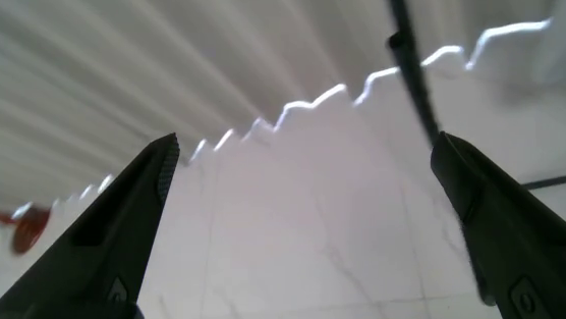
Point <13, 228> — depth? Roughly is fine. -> ~227 cm
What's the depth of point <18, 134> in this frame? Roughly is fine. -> ~151 cm
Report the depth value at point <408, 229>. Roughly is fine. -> ~101 cm
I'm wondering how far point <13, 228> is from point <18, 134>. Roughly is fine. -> ~118 cm
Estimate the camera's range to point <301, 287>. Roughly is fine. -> ~110 cm
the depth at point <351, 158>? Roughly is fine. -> ~123 cm
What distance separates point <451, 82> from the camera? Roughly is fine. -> ~116 cm
